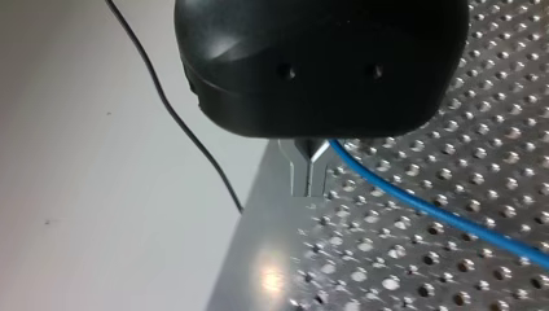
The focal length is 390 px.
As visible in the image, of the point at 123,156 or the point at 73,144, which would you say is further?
the point at 73,144

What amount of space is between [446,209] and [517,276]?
0.06 metres

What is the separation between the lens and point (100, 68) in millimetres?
1362

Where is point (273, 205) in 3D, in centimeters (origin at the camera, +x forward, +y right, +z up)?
(28.8, -0.4, -2.8)

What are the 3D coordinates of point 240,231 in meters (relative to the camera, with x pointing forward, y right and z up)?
(0.283, -0.028, -0.046)

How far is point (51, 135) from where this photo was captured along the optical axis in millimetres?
1258

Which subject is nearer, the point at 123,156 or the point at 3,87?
the point at 123,156

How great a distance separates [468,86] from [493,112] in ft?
0.09

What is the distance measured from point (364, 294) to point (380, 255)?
0.088ft

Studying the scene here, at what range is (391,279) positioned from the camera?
0.807 ft

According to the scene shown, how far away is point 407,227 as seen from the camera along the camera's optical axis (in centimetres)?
25.9

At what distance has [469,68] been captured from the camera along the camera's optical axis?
0.30m

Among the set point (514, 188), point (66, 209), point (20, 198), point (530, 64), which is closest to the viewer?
point (514, 188)

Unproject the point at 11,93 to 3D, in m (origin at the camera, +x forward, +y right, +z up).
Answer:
(1.410, -0.959, 0.264)

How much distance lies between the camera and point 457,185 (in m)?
0.26

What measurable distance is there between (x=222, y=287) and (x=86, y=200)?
36.84 inches

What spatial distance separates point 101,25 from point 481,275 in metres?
1.57

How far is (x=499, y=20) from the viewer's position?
0.32 meters

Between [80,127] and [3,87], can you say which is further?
[3,87]

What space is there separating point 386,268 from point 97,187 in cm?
100.6

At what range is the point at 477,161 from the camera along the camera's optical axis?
0.27 m

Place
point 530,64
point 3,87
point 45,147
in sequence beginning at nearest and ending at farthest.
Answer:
point 530,64 < point 45,147 < point 3,87

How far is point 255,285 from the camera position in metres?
0.26
